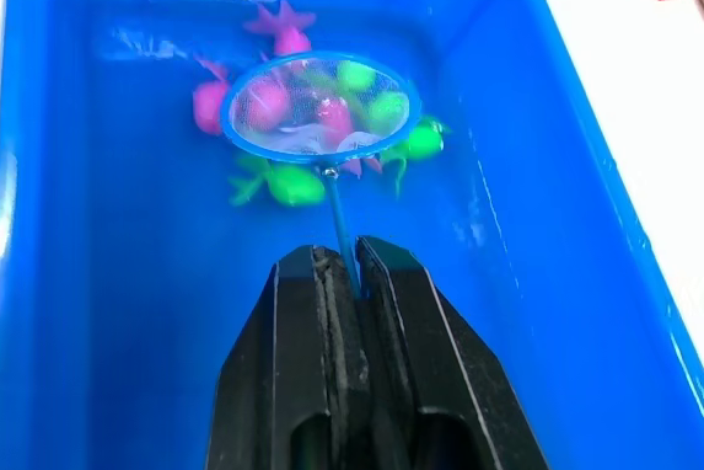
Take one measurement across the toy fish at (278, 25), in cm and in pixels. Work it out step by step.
True size ≈ 2.6 cm
Edge pixels: (258, 16), (309, 40)
Size in pixels = √((309 − 258)² + (40 − 16)²) = 56 px
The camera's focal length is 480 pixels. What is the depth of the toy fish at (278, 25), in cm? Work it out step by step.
Depth = focal length × true size ÷ size in pixels = 480 × 2.6 ÷ 56 = 22.3 cm
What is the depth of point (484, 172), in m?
0.22
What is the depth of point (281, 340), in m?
0.06
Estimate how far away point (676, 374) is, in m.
0.15
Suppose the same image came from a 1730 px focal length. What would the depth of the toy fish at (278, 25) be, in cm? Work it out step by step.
Depth = focal length × true size ÷ size in pixels = 1730 × 2.6 ÷ 56 = 80.3 cm
